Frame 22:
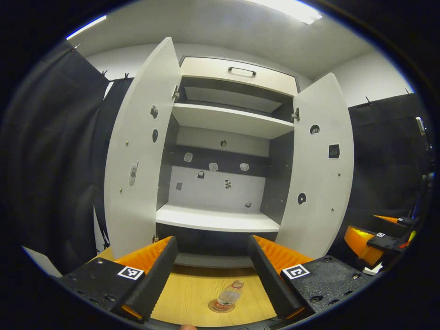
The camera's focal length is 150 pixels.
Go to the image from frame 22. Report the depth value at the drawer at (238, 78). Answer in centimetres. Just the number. 47.8
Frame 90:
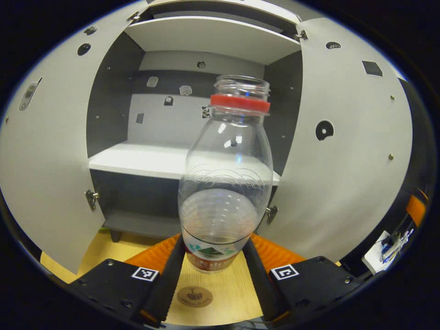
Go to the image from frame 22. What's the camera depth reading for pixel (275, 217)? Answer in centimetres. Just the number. 55.8
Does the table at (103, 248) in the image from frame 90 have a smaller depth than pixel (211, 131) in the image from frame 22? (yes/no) yes
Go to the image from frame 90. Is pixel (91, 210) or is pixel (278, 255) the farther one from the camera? pixel (91, 210)
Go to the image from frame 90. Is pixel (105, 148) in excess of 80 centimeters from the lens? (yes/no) no
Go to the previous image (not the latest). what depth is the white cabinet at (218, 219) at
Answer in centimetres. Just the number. 53.5
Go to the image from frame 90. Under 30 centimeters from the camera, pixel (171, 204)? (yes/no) no
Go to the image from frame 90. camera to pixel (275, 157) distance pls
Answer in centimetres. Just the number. 39.8
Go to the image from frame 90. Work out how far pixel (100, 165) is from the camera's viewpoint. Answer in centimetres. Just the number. 23.8
